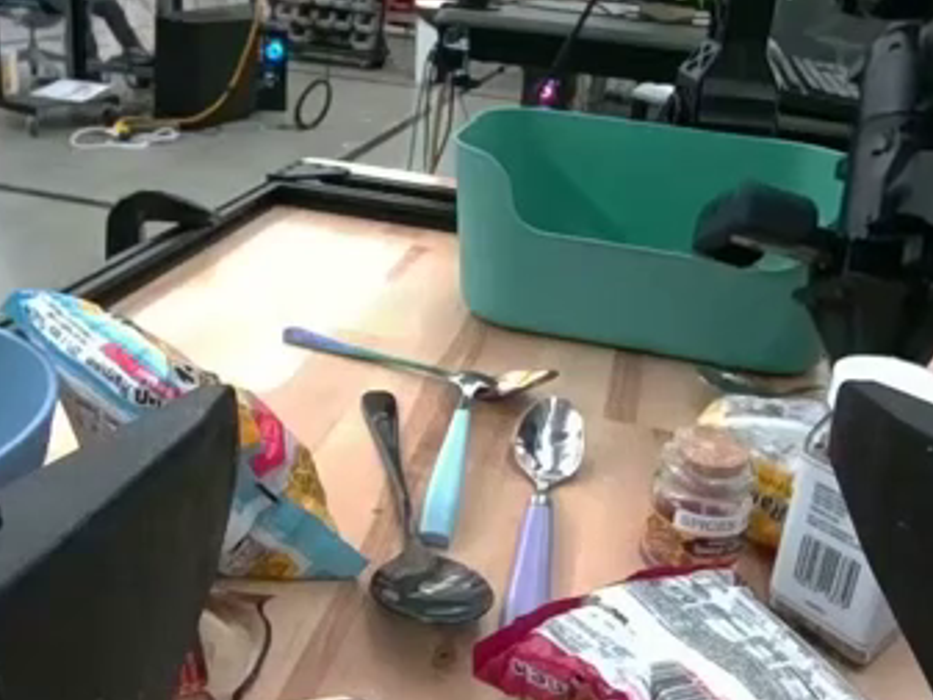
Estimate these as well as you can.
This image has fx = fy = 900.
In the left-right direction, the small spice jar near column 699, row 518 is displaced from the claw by 9 cm right.
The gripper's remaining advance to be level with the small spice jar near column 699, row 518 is 21 cm.
